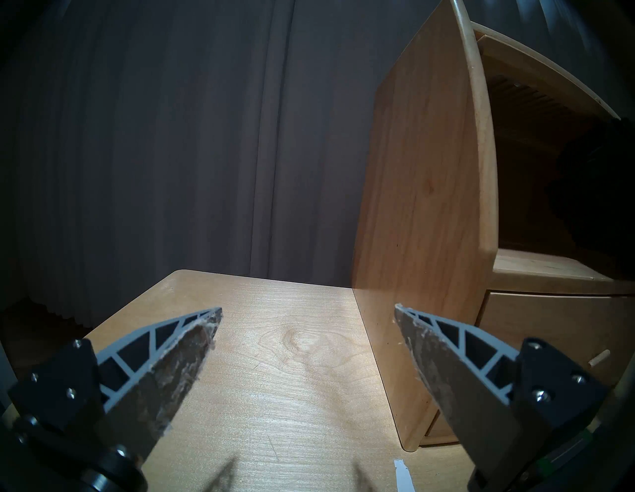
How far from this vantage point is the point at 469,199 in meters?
0.144

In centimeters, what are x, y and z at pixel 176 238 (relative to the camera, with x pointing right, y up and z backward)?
(-59.0, 2.6, -99.9)

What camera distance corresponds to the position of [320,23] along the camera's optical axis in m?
0.819

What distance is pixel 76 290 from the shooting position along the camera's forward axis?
106.7 cm

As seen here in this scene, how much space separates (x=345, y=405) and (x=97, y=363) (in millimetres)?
239

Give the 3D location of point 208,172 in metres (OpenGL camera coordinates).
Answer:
(-0.419, 0.291, -0.937)

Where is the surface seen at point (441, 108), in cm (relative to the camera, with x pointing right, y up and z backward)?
(10.6, 11.3, -18.3)

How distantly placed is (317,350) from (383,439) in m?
0.136

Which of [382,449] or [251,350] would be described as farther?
[251,350]

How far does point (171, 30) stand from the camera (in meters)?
0.796

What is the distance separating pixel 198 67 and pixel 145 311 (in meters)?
0.967

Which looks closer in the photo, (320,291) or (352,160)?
(320,291)

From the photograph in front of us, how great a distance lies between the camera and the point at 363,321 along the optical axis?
38.2cm

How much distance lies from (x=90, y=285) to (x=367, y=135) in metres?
1.508

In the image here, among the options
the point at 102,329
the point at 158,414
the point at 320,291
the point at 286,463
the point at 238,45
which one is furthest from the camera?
the point at 238,45

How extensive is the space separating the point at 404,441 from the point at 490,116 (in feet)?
0.852

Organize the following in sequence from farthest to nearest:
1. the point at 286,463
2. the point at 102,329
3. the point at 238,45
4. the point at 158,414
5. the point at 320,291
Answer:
the point at 238,45 > the point at 320,291 > the point at 102,329 > the point at 286,463 > the point at 158,414

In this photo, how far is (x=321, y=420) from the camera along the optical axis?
210 mm

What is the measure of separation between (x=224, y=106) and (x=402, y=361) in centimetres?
102.1

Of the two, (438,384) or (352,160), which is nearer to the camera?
(438,384)

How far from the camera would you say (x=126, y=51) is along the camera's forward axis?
803 mm

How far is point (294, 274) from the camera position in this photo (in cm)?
104.7

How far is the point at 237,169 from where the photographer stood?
0.935 meters
